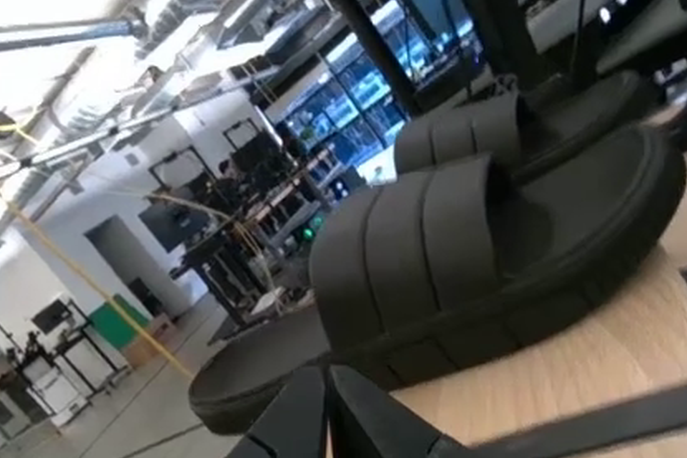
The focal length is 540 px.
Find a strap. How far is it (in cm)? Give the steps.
Position in the image: (470, 182)
Edge pixels: (424, 228), (491, 236)
Size in the image = √((491 − 424)² + (236 − 228)²) = 67 px
Real size ≈ 2.1 cm
Distance = focal length × real size / size in the image = 540 × 2.1 / 67 = 16.9 cm
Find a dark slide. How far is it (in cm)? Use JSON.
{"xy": [533, 134], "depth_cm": 28.3}
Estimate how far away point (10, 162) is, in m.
4.313
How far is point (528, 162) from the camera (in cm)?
25.4
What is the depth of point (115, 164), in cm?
483.7
